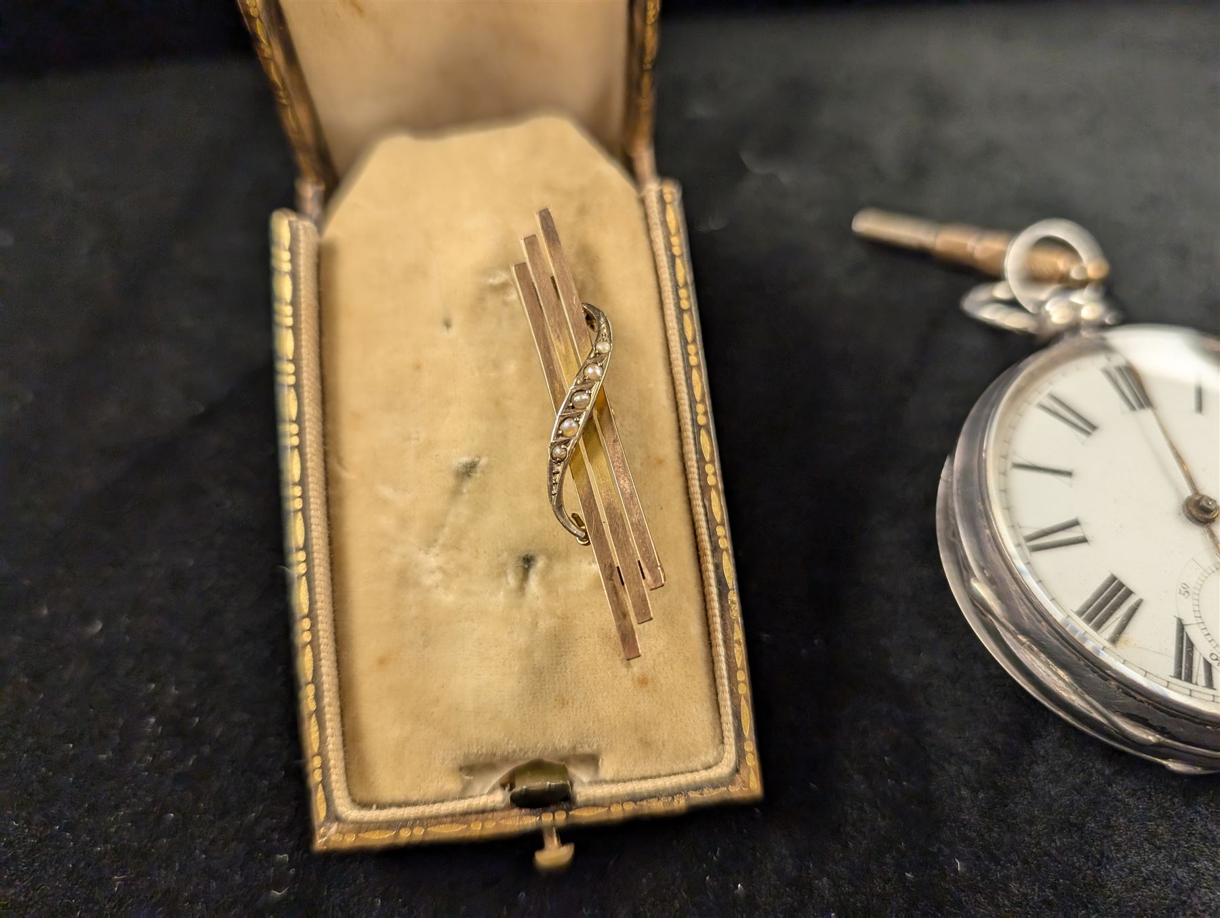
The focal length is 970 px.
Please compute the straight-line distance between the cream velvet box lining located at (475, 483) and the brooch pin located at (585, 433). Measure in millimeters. Roughly 14 millimeters in a straight line.
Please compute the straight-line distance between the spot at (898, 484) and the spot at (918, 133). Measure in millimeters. Roughly 54 millimeters in a straight line.
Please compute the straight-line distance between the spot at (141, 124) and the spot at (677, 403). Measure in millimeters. Roughly 86 millimeters in a straight line.
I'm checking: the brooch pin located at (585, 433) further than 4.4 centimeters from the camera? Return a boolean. True
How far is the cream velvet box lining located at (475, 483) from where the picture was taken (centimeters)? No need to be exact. I'd say 10 centimeters.
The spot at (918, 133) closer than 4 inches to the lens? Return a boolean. False
